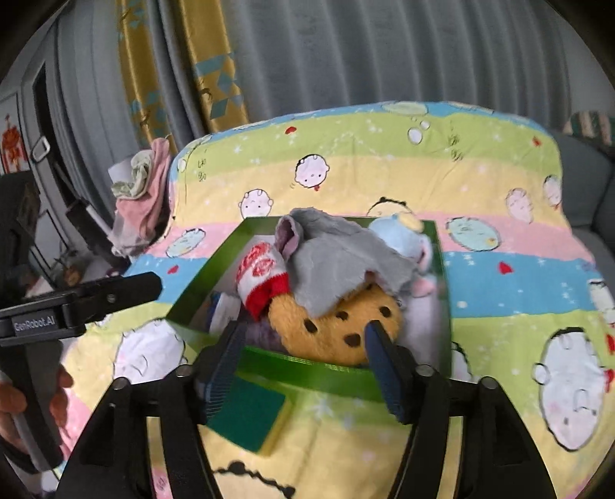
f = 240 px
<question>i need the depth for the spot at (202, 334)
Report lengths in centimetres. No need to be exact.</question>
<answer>20 cm</answer>
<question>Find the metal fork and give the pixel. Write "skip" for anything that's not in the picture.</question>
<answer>skip</answer>
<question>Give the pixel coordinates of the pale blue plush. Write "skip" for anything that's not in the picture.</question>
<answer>(404, 238)</answer>
